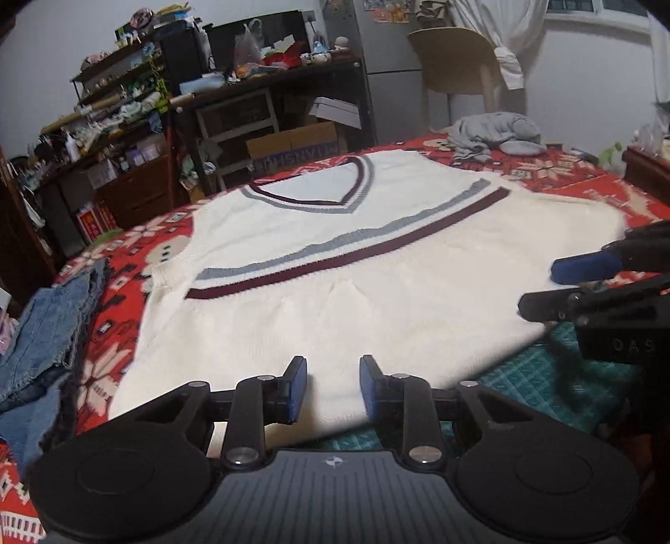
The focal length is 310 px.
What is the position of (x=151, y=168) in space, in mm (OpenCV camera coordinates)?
(-990, -669, 1379)

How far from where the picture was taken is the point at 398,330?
188 mm

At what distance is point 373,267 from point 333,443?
14.1cm

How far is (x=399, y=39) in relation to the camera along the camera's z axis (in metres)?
1.219

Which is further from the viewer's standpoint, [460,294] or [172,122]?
[172,122]

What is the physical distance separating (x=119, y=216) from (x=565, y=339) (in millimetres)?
1990

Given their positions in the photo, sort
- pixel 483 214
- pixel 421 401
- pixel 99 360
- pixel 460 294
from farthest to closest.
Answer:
pixel 483 214
pixel 99 360
pixel 460 294
pixel 421 401

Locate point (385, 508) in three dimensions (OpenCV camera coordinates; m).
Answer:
(0.009, 0.039, 0.046)

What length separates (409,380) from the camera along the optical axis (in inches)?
4.05

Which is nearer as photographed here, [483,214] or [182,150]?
[483,214]

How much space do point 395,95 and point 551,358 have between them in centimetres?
168.8

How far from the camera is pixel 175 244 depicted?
37.7cm

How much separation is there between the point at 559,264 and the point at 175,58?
5.838ft

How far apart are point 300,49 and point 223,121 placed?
630mm

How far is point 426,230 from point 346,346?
0.145 meters

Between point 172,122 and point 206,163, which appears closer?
point 172,122

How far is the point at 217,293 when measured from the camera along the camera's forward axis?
248mm

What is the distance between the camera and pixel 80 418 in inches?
6.91

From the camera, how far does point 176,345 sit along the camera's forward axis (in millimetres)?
205

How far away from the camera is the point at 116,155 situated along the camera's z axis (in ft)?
4.305

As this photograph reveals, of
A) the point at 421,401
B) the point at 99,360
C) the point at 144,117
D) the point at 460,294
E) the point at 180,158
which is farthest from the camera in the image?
the point at 180,158

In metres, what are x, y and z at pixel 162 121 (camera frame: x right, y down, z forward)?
(-0.911, -0.902, 1.282)

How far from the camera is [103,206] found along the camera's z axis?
1.449m
